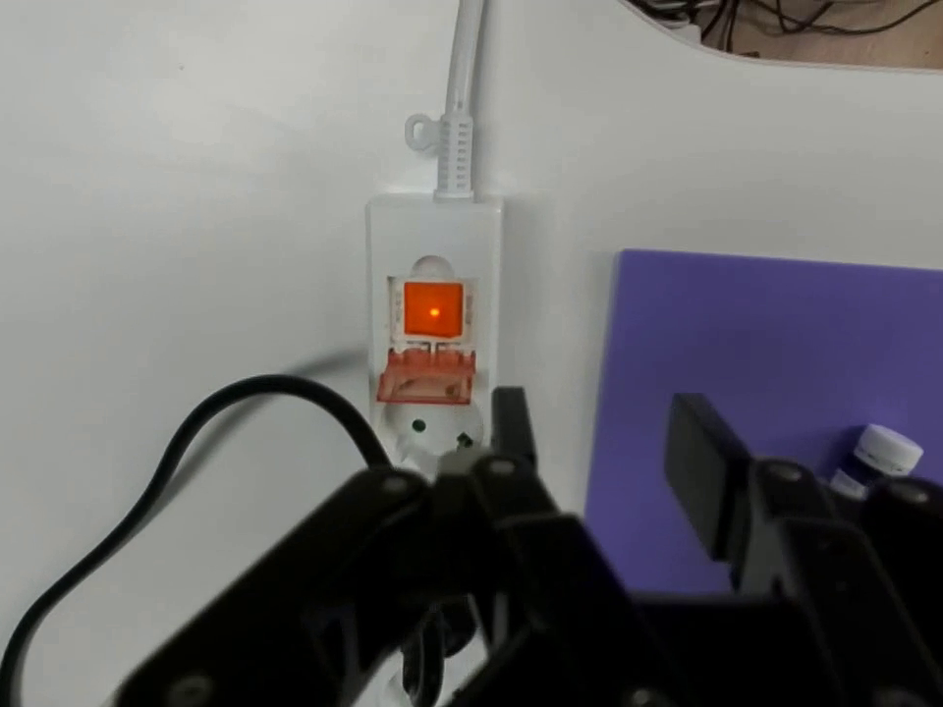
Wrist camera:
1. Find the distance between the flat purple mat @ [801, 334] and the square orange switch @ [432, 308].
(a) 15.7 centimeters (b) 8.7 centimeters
a
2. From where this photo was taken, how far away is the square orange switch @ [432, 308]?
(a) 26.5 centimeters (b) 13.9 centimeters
a
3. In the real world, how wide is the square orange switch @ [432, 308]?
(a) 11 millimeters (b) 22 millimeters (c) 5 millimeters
b
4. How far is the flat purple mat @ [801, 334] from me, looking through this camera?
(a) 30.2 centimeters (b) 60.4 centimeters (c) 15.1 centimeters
a
